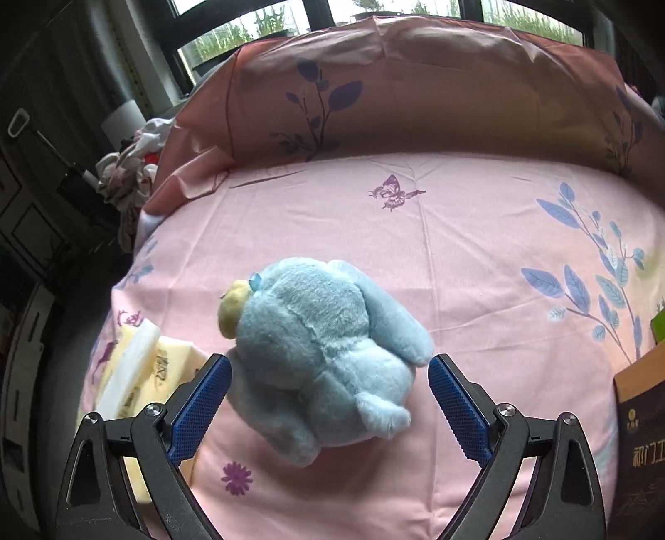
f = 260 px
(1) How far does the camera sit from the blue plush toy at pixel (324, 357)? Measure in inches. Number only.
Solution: 3.9
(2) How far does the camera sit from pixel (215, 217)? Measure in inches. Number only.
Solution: 11.5
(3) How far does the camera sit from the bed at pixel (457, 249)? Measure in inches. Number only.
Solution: 7.5
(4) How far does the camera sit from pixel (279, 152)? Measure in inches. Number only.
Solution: 14.8
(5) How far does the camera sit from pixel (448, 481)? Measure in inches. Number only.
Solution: 4.1
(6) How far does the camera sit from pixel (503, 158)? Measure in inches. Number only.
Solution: 10.0
